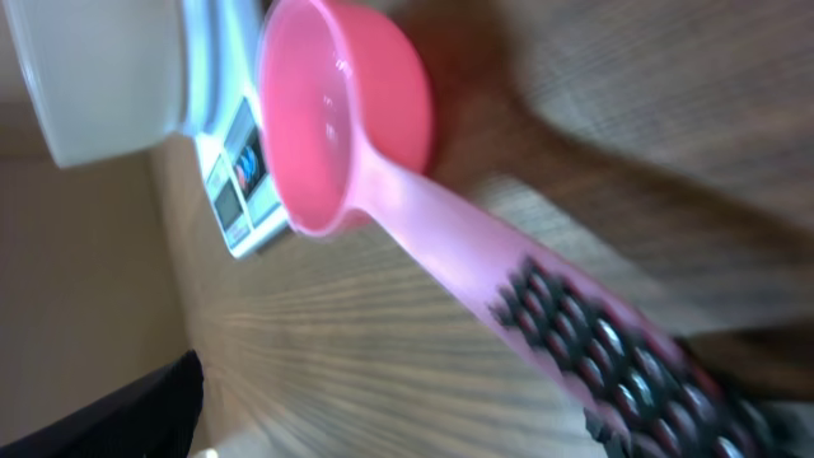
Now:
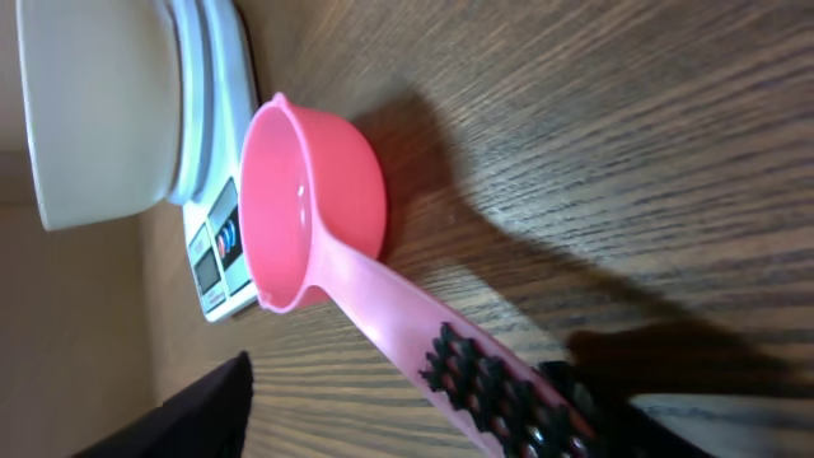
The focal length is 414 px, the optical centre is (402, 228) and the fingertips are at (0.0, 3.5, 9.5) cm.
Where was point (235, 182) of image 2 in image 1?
[251, 102]
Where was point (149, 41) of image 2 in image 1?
out of view
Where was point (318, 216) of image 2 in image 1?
[361, 130]
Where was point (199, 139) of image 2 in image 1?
[205, 58]
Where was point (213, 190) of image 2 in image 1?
[225, 116]
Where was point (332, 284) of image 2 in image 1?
[379, 208]
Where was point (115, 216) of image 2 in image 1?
[124, 152]
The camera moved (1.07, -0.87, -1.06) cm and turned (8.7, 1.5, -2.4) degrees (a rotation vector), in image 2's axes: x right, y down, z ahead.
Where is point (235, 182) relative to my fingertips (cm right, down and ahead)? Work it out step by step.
Match in image 1: (251, 102)
Lens distortion: small
Without the rotation = (251, 102) rotated by (-8.7, -1.5, 2.4) degrees = (248, 161)
Disparity in y = 161 - 182 = -21 px
Pixels from centre = 161 - 228 = -67 px
Depth = (focal length * move down - pixels from centre * move ahead) / disparity = (414 * (-0.87) - (-67) * (-1.06)) / (-21) = (-360.18 - 71.02) / (-21) = -431.2 / (-21) = 20.5 cm
Right of the camera = (x - centre x) * depth / focal length = (235 - 402) * 20.5 / 414 = -8.3 cm
Down from the camera = (y - centre y) * depth / focal length = (182 - 228) * 20.5 / 414 = -2.3 cm
From the fingertips = (right, down, depth) - fingertips = (-8.3, -2.3, 20.5) - (0.0, 3.5, 9.5) = (-8.3, -5.8, 11.0) cm
Between the fingers? no
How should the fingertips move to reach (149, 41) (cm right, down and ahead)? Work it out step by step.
Match in image 1: out of view, so can't triangulate
Depth by eye: about 21.4 cm
Right of the camera: about -13.3 cm
Down from the camera: about -9.8 cm
From the fingertips = (right, down, depth) - fingertips = (-13.3, -9.8, 21.4) - (0.0, 3.5, 9.5) = (-13.3, -13.3, 11.9) cm
Between the fingers? no
